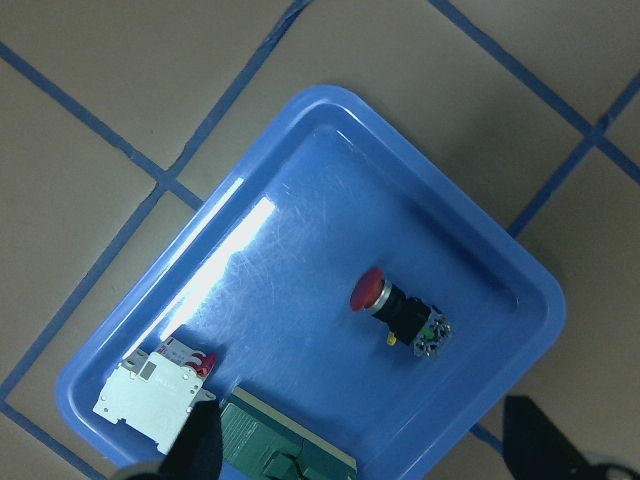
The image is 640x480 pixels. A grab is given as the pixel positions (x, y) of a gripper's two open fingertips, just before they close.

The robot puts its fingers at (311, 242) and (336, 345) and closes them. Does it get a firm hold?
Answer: No

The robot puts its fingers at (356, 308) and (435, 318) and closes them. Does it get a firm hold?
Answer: No

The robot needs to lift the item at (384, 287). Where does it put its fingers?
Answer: [[372, 344], [419, 281]]

